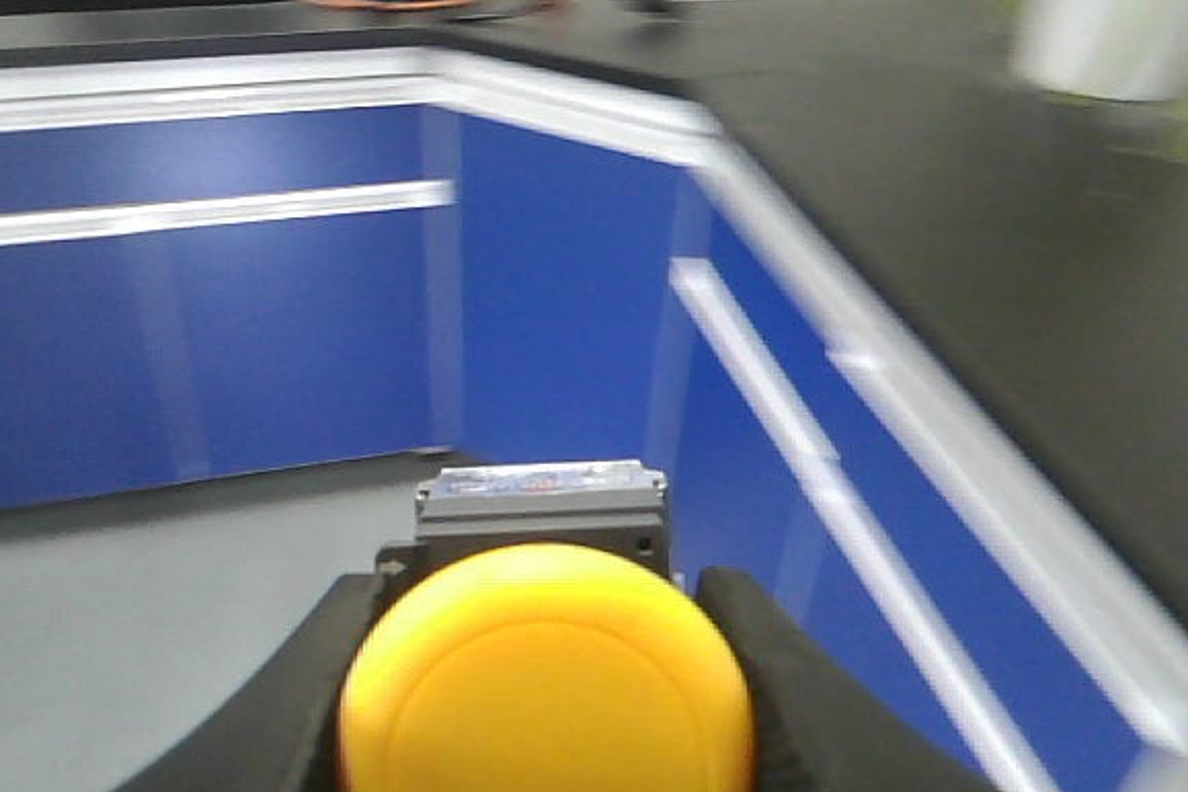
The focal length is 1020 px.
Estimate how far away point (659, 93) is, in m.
1.145
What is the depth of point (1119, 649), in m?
0.540
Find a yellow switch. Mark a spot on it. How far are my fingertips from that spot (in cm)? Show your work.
Where the fingertips would meet: at (540, 649), depth: about 12.0 cm
Yellow switch: at (542, 725), depth: about 8.9 cm
Forward = object depth - fingertip depth = 8.9 - 12.0 = -3.1 cm
Right of the fingertips: about 0.0 cm
Down from the fingertips: about -0.1 cm
Straight-line distance = sqrt(forward^2 + right^2 + down^2) = sqrt((-3.1)^2 + 0.0^2 + (-0.1)^2) = 3.1 cm
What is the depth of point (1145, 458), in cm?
56.3
